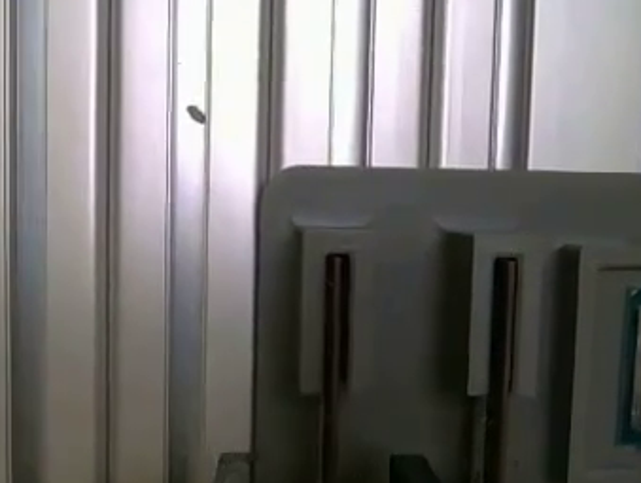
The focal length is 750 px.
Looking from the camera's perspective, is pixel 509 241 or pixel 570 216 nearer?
pixel 509 241

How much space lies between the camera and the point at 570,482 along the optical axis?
6.96 inches

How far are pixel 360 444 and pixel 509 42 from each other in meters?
0.105

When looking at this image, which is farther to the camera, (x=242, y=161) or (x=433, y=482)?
(x=242, y=161)

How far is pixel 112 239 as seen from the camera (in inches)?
7.20

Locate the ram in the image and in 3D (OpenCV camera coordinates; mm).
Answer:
(331, 330), at (2, 19, 158)

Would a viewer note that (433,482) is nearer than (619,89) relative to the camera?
Yes

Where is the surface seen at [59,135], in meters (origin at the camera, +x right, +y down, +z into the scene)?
(-0.064, -0.026, 0.181)

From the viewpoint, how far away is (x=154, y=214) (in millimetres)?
183

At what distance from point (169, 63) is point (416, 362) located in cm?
9.4

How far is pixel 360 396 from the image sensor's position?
0.590 feet

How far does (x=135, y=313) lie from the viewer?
18.4 cm

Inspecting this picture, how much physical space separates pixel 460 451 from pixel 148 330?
0.083m

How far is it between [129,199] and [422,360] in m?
0.082

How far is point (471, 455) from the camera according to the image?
18.3 cm

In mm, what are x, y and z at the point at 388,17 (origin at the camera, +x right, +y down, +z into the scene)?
(16, -54, 186)

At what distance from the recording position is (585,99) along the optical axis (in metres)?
0.191

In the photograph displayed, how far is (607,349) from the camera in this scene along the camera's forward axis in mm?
178
